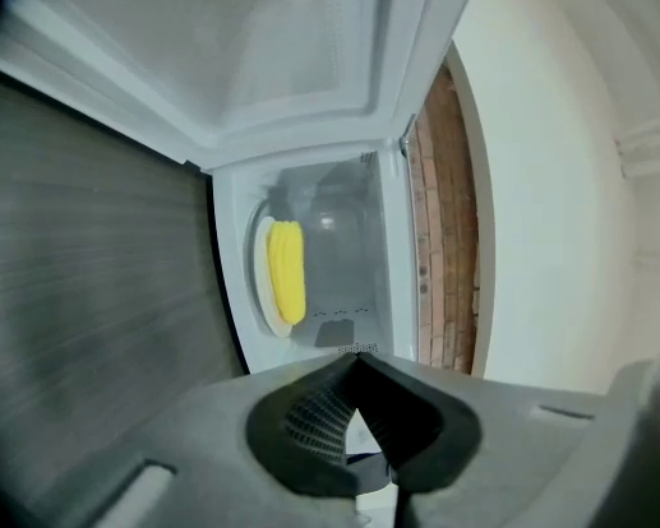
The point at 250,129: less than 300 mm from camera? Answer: yes
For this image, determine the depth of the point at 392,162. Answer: 19.1 cm
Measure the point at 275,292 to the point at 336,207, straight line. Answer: 27.1 cm
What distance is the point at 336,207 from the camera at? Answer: 45.7 cm
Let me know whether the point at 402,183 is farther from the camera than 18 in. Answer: no
